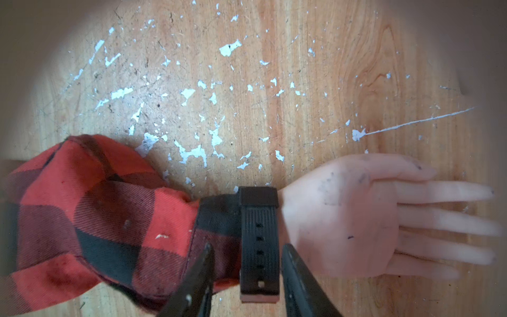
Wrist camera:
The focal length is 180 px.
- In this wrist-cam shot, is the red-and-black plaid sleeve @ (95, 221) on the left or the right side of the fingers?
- left
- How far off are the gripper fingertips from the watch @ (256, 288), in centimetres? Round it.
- roughly 2 centimetres
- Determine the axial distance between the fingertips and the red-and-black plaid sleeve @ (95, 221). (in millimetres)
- roughly 12 millimetres
